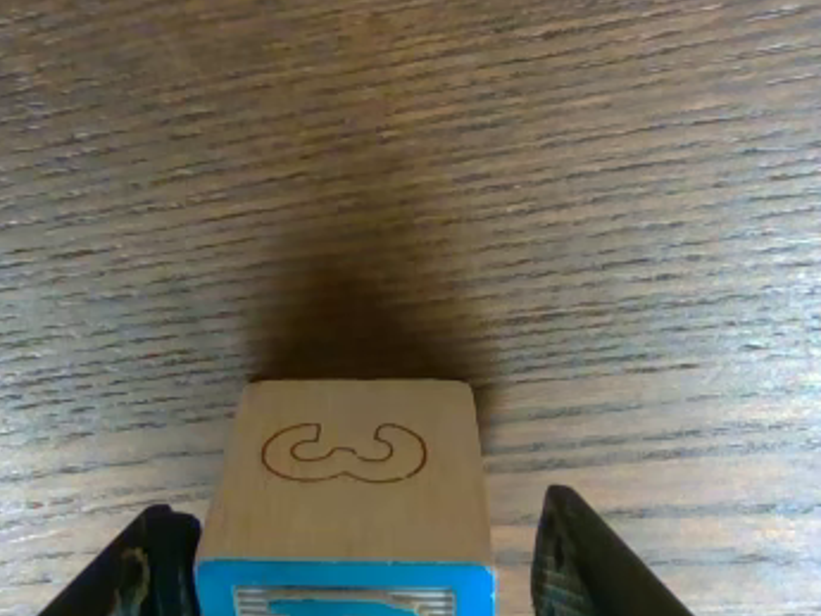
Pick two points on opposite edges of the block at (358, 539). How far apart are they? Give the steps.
Actual size: about 2.9 cm
Opposite edges: (203, 539), (489, 539)
Size in the image = 489 - 203 = 286 px
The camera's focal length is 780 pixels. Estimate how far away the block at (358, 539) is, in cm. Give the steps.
Depth = focal length * actual size / size in the image = 780 * 2.9 / 286 = 7.9 cm
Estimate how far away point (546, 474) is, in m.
0.108
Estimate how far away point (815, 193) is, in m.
0.087
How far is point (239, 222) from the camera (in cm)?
9.4
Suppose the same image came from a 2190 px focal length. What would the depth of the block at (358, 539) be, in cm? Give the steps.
Depth = focal length * actual size / size in the image = 2190 * 2.9 / 286 = 22.2 cm
